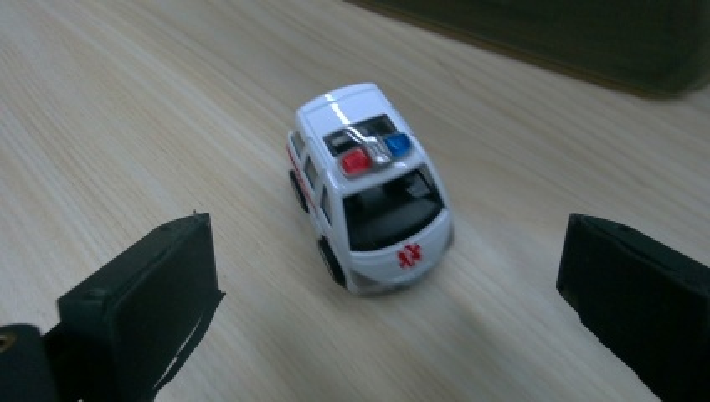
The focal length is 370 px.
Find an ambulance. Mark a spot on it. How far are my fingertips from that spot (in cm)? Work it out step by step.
Where the fingertips would meet: at (383, 222), depth ≈ 11.2 cm
Ambulance: at (369, 183), depth ≈ 10.1 cm
Ahead = object depth - fingertip depth = 10.1 - 11.2 = -1.1 cm
Right of the fingertips ≈ -0.5 cm
Down from the fingertips ≈ -1.1 cm
Distance = sqrt(ahead^2 + right^2 + down^2) = sqrt((-1.1)^2 + (-0.5)^2 + (-1.1)^2) = 1.6 cm
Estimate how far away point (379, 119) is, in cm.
10.7
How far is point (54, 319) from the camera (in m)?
0.118
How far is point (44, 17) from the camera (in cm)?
18.7
